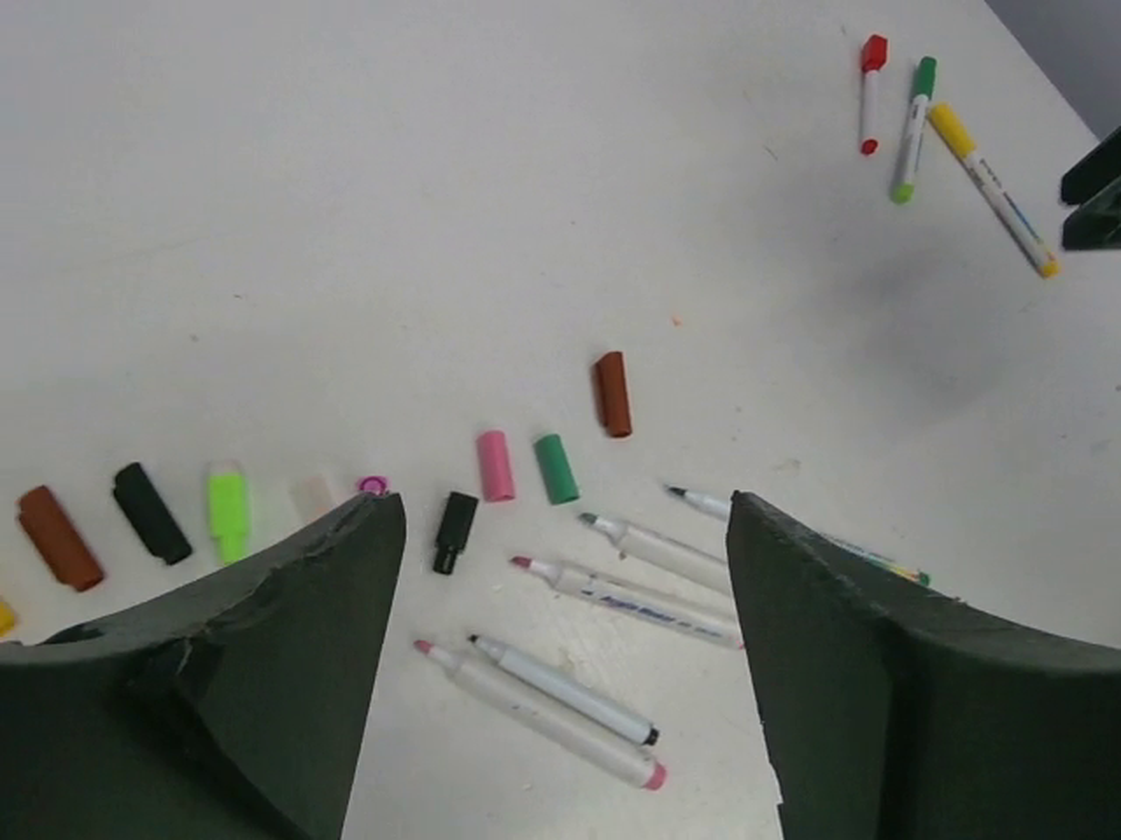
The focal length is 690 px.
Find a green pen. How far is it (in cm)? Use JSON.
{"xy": [923, 74], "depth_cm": 48.0}
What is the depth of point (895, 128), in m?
0.46
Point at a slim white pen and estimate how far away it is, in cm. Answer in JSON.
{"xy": [538, 713], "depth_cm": 26.8}
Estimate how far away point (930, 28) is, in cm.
51.8
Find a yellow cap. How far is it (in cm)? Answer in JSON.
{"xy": [943, 121], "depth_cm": 46.6}
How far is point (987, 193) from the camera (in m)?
0.46
